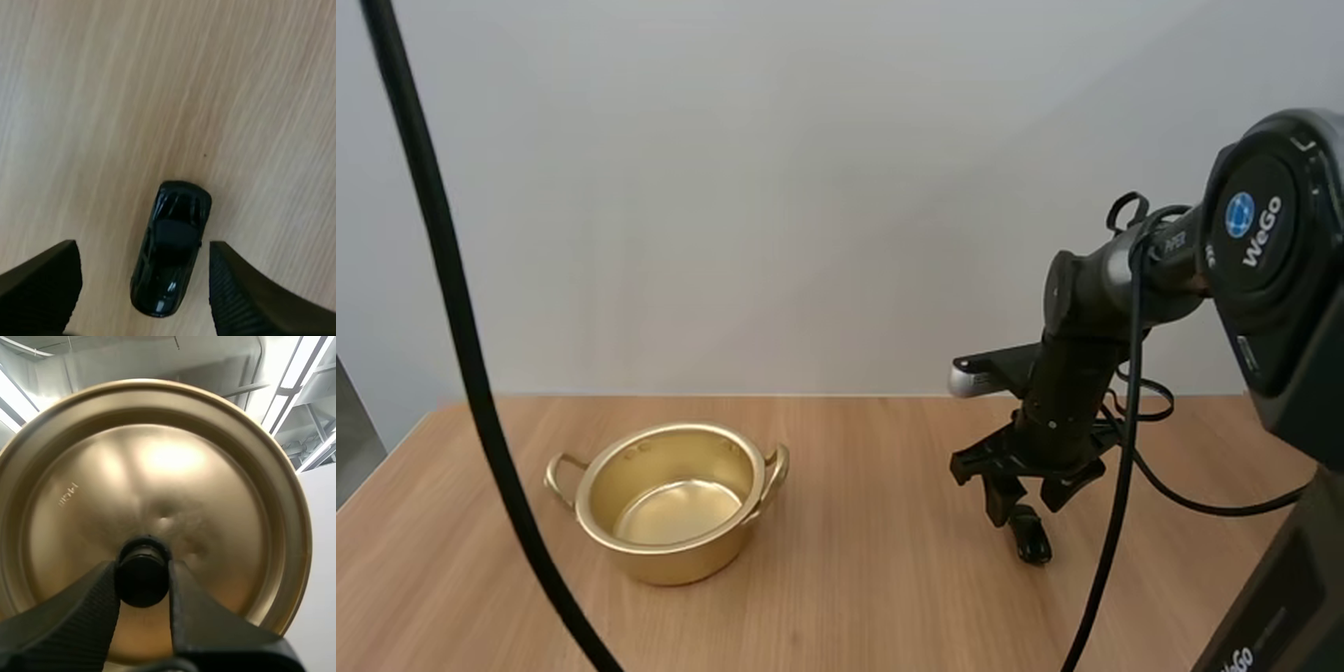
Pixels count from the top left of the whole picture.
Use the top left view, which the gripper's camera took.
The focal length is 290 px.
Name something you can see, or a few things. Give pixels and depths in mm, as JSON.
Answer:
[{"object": "black toy car", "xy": [170, 247], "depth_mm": 135}, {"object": "wooden table", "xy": [295, 101], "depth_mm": 142}]

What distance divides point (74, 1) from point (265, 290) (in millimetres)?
147

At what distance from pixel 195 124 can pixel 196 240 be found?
5.7cm

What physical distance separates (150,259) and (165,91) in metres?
0.082

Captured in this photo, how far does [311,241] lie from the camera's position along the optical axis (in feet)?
0.503

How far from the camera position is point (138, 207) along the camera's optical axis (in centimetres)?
15.5

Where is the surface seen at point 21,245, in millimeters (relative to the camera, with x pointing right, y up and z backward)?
(-81, -43, -161)

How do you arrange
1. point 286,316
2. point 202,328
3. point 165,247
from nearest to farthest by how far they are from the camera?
point 286,316 → point 165,247 → point 202,328

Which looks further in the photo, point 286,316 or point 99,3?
point 99,3

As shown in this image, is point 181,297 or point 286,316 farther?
point 181,297

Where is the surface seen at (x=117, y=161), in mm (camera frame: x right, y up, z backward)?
(-26, 3, -152)

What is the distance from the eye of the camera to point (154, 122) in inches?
5.80

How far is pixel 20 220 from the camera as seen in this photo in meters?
0.159

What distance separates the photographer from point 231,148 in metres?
0.148

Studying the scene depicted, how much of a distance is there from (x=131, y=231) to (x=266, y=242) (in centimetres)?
7.3

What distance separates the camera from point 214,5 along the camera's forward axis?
0.450 ft

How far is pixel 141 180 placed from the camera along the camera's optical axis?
0.500 ft

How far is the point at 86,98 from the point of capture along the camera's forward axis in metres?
0.147
